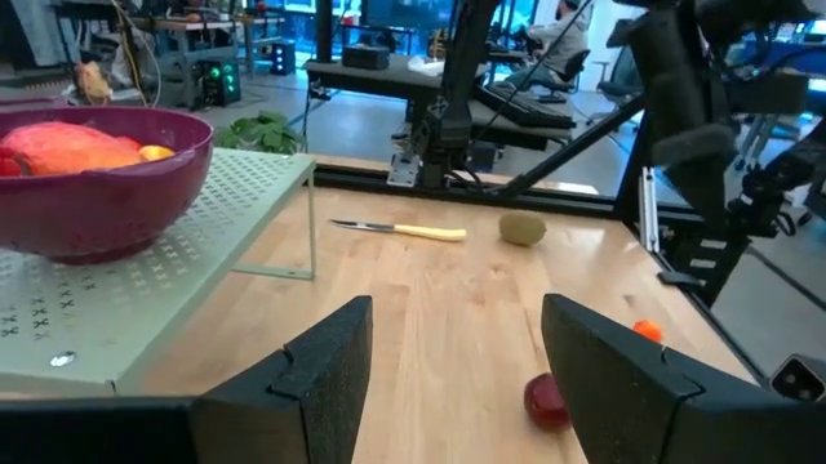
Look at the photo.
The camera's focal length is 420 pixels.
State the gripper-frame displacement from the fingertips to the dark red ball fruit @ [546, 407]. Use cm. right by 9.6 cm; down by 19.3 cm; forward by 17.5 cm
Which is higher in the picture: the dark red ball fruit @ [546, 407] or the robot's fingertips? the robot's fingertips
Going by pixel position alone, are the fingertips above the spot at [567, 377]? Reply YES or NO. YES
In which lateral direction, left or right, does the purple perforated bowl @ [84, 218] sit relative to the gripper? left
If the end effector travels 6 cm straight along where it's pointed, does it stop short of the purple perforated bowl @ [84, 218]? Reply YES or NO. YES
